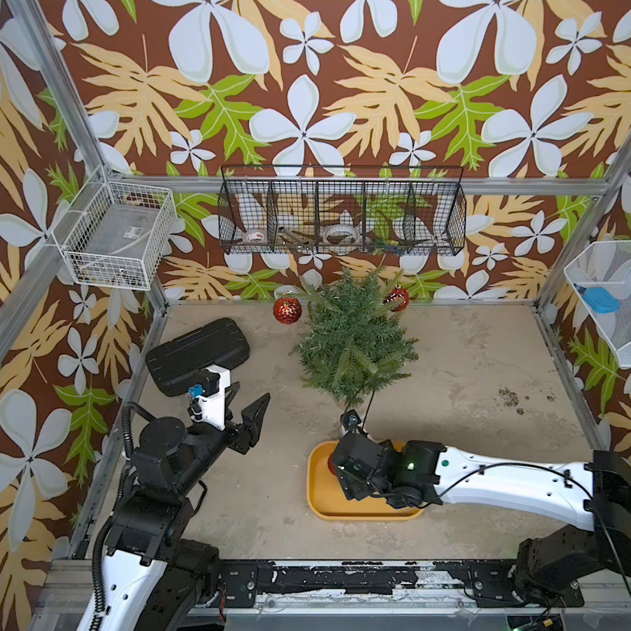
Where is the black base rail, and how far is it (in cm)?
(264, 581), 76.5 cm
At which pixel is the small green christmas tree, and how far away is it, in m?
(352, 344), 0.773 m
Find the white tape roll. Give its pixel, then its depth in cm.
(340, 233), 100.2 cm
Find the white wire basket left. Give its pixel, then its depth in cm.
(113, 235), 87.2 cm
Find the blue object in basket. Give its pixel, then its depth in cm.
(602, 300), 87.0 cm
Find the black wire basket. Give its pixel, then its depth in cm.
(271, 208), 98.1 cm
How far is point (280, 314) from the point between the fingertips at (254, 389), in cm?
15.7
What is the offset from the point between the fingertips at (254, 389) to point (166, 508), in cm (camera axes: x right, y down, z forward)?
-7.9, 13.3, -17.6
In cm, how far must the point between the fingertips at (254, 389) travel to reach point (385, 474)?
26.1
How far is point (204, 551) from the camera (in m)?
0.678
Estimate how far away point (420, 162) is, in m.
0.923
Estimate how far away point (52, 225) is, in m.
0.774
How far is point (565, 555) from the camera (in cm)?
54.8
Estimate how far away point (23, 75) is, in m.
0.710
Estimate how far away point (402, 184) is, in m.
0.933
